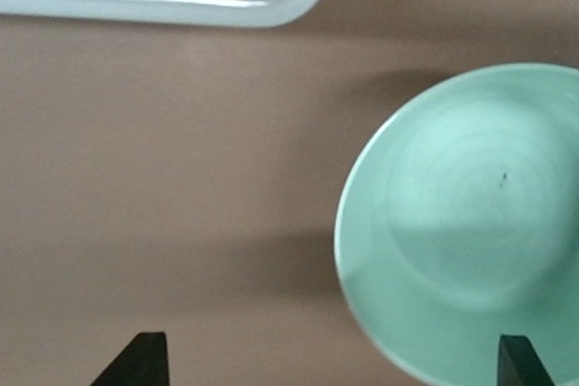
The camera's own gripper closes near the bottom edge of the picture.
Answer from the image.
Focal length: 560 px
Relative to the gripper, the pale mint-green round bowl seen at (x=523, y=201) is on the right.
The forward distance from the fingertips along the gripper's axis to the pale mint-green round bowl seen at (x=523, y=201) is 6.9 cm.
